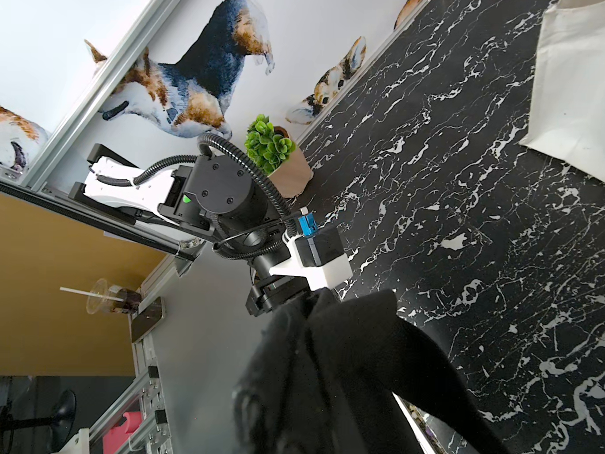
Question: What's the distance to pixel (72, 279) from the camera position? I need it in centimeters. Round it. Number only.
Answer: 93

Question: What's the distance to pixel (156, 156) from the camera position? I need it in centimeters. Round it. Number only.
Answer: 73

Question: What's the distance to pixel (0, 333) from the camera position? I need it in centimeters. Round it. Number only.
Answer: 95

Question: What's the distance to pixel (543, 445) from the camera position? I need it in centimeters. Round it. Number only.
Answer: 38

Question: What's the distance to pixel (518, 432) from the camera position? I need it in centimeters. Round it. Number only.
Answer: 39

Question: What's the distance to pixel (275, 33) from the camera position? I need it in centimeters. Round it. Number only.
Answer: 69

